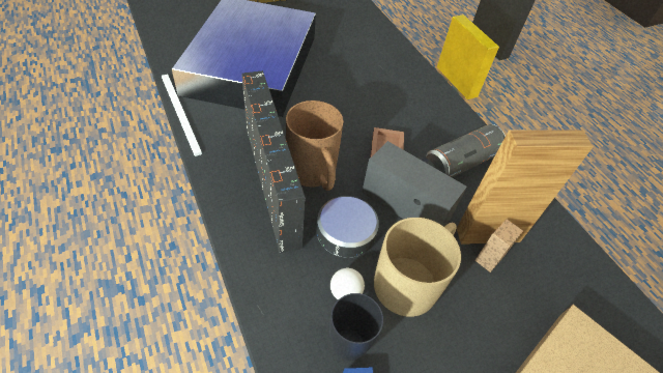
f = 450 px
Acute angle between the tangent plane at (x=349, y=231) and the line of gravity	90°
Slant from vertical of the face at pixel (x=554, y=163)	0°
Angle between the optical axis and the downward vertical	39°
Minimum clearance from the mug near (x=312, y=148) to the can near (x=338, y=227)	0.013m
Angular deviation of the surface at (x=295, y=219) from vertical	0°
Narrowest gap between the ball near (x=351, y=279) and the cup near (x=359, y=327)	0.022m
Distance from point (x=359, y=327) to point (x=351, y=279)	0.059m
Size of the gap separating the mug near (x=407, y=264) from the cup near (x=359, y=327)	0.039m
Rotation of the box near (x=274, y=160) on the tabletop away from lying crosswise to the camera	73°
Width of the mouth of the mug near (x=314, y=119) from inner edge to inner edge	0.077m
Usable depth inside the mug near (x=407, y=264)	0.090m
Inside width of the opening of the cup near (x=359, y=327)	0.053m
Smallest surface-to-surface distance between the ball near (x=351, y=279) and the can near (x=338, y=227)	0.028m
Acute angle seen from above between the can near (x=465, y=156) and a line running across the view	32°
